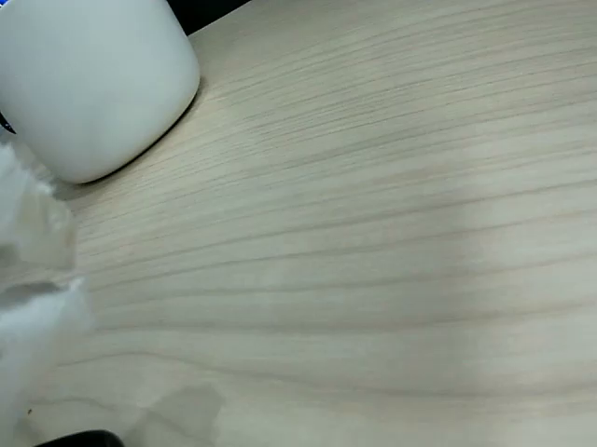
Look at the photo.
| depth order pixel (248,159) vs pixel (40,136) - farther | pixel (40,136) |
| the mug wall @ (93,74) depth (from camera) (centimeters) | 16.8 |
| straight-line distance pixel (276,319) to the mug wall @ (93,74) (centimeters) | 11.9 |
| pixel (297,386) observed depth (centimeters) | 9.0 |
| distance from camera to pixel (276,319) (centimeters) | 10.4 |
